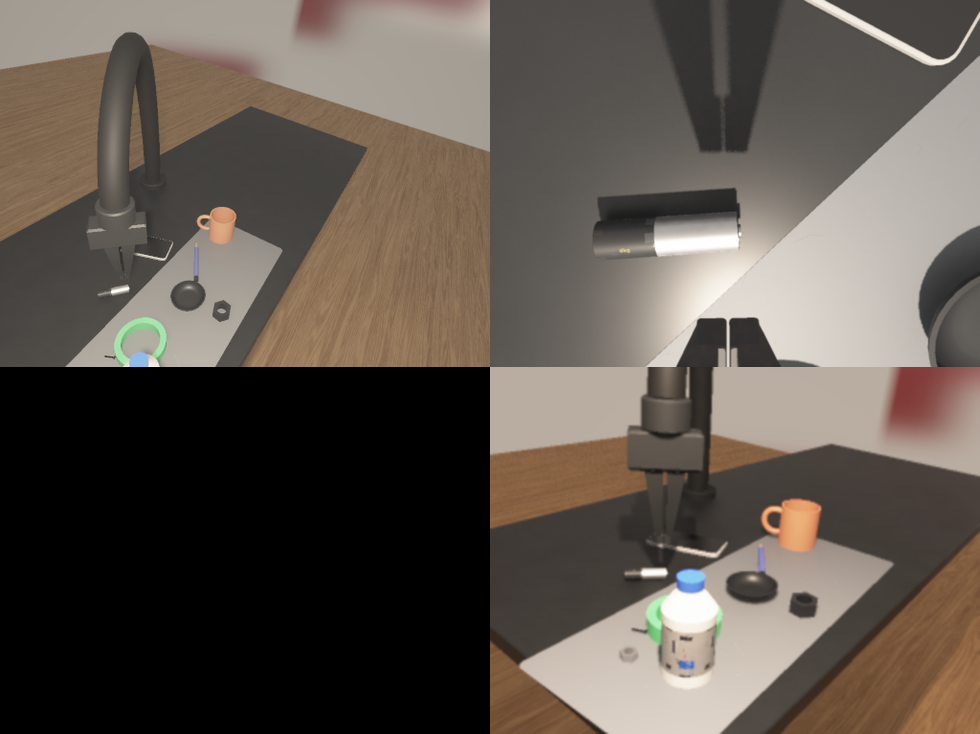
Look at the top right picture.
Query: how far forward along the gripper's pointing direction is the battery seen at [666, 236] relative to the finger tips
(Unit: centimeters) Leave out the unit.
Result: 5.1
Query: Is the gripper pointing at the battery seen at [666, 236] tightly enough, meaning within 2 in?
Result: Yep
